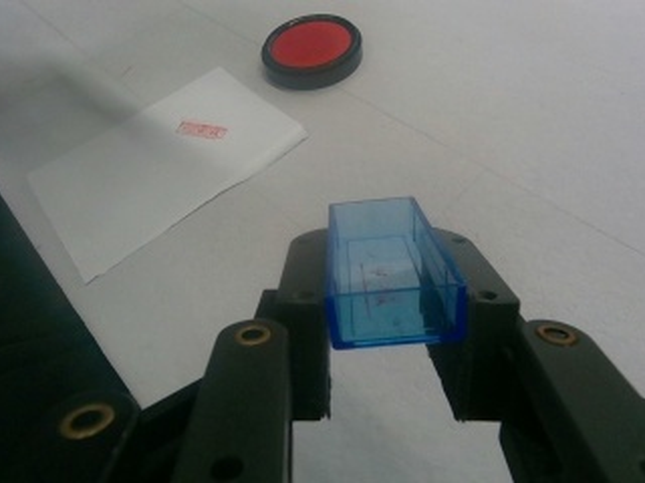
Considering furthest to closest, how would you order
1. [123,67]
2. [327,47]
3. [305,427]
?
[123,67], [327,47], [305,427]

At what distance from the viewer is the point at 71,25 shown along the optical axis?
1.267 feet

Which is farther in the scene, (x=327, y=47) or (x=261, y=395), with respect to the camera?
(x=327, y=47)

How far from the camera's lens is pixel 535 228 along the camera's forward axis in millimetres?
204

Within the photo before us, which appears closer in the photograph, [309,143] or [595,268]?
[595,268]

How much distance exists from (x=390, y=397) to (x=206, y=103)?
22.4 centimetres

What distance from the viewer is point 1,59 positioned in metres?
0.371

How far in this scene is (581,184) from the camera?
8.43 inches

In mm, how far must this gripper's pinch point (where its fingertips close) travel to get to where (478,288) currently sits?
39

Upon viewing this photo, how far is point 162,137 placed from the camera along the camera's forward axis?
28.4 centimetres

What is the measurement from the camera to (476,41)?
0.951 feet

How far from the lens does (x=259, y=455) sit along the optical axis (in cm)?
4.8

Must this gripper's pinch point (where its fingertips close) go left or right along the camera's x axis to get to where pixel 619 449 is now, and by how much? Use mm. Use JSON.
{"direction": "right", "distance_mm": 20}

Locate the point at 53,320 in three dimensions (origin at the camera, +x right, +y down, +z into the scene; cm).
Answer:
(-13.3, 4.0, 22.1)

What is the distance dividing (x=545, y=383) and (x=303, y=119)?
0.237 m

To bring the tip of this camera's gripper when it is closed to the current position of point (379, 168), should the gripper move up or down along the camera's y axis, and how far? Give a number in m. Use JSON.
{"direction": "up", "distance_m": 0.047}

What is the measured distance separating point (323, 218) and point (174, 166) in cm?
10.3

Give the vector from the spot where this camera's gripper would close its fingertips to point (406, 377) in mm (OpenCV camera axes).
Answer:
(21, 49, 64)

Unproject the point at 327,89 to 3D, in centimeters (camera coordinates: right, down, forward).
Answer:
(0.3, -9.9, 28.5)

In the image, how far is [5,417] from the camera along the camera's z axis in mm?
195

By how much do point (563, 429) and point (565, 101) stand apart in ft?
0.810

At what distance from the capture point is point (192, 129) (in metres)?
0.284

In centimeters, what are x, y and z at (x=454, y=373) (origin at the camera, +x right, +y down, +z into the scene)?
(2.4, 2.4, 8.0)

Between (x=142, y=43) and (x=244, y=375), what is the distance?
366mm

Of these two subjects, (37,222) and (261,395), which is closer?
(261,395)

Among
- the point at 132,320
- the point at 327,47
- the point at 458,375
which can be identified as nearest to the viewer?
the point at 458,375

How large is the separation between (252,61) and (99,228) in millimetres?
159
